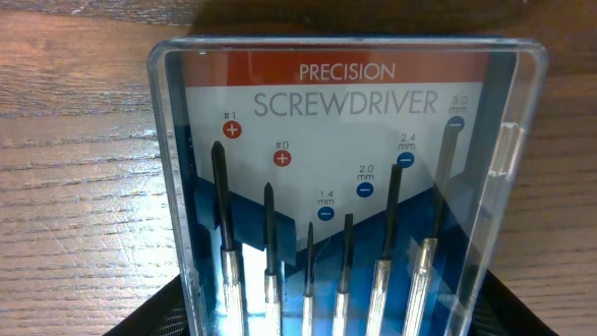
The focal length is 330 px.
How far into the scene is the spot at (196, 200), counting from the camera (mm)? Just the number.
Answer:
65
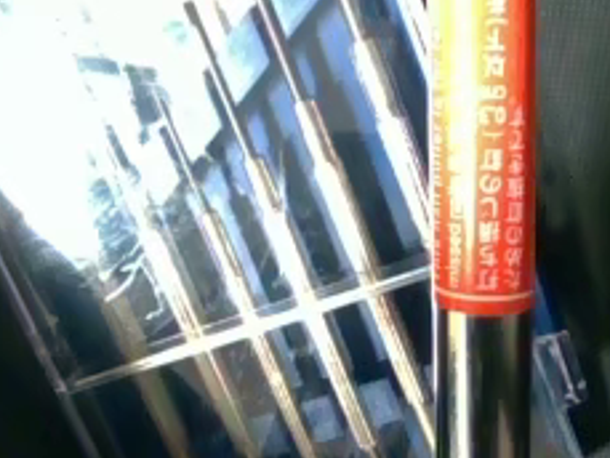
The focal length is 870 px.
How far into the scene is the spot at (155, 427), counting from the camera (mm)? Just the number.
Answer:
137
